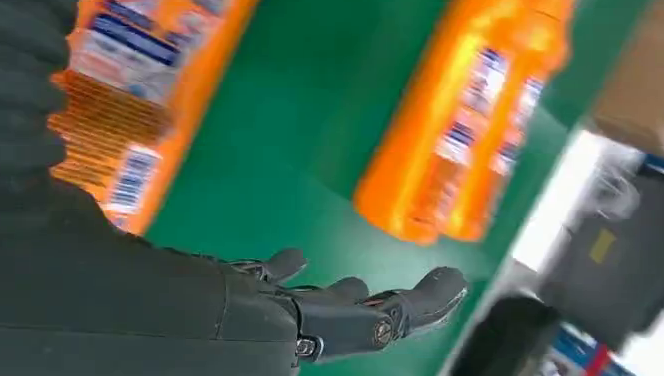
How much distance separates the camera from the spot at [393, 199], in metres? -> 0.370 metres or so.
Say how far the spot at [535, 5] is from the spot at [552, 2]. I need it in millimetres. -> Just about 31 millimetres.
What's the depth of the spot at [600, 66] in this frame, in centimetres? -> It's about 66.4 centimetres away.
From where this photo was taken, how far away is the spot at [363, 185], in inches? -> The spot at [363, 185] sits about 15.4 inches away.
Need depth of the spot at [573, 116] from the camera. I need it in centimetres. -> Maybe 68.1 centimetres.
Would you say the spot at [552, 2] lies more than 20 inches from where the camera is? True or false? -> False.
